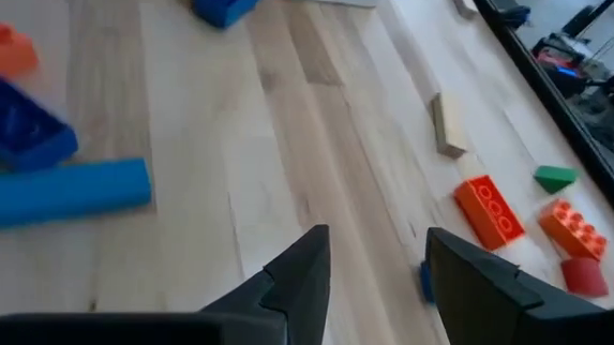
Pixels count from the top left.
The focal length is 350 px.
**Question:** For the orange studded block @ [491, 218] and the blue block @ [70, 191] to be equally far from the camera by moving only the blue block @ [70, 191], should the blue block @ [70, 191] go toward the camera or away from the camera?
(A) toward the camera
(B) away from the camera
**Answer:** B

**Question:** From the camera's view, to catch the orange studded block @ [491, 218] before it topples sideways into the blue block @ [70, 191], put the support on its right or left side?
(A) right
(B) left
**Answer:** B

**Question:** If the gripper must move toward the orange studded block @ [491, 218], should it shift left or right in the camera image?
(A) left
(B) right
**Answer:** B

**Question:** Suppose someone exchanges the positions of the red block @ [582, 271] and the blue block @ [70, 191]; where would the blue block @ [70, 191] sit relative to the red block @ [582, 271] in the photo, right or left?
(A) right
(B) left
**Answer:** A

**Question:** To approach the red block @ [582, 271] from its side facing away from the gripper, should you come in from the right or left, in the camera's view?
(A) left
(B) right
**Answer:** B

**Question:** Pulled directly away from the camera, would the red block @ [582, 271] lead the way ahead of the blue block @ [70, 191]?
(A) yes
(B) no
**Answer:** A

